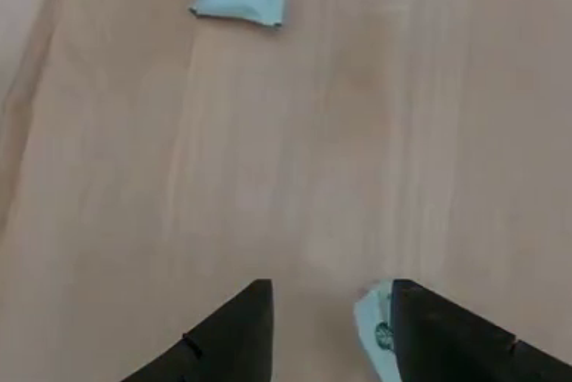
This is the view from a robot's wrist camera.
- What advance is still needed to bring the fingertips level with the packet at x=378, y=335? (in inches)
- About 1.2 inches.
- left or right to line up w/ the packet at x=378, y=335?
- Pretty sure it's right.
